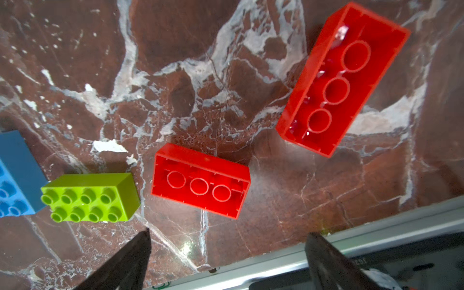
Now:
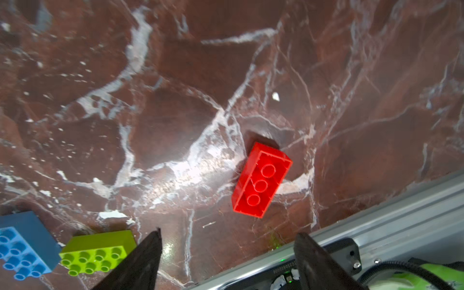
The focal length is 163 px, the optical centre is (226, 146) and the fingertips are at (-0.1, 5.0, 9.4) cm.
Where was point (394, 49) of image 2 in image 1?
out of view
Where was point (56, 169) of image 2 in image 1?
[41, 67]
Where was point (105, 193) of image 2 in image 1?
[100, 110]
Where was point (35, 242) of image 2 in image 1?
[16, 169]
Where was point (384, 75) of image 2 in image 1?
out of view
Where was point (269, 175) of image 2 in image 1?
[356, 66]
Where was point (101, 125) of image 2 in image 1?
out of view
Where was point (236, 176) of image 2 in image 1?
[285, 93]
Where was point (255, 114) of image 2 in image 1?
out of view
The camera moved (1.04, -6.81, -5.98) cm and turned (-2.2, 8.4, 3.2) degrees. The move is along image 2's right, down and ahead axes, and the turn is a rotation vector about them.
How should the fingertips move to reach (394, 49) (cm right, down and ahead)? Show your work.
Same point in image 1: out of view, so can't triangulate
Depth ≈ 13.7 cm
Right of the camera ≈ 14.1 cm
Down from the camera ≈ -7.6 cm
Offset = (right, down, depth) − fingertips = (14.1, -7.6, 13.7) − (-0.1, 5.0, 9.4) = (14.2, -12.6, 4.3) cm
Would closing now pinch that exact spot? no
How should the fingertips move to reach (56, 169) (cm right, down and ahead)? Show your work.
Same point in image 1: (41, 67)
Lens distortion: small
Without the rotation = (41, 67) rotated by (2.2, -8.4, -3.2) degrees = (-36, 54)
Disparity in y = 54 − 169 = -115 px
Pixels from centre = 54 − 146 = -92 px
Depth = (focal length × move down − pixels from centre × move ahead) / disparity = (163 × (-6.81) − (-92) × (-5.98)) / (-115) = (-1110.03 − 550.16) / (-115) = -1660.19 / (-115) = 14.4 cm
Right of the camera = (x − centre x) × depth / focal length = (56 − 226) × 14.4 / 163 = -15.0 cm
Down from the camera = (y − centre y) × depth / focal length = (169 − 146) × 14.4 / 163 = 2.0 cm
Offset = (right, down, depth) − fingertips = (-15.0, 2.0, 14.4) − (-0.1, 5.0, 9.4) = (-14.9, -3.0, 5.0) cm
Would closing now pinch that exact spot? no
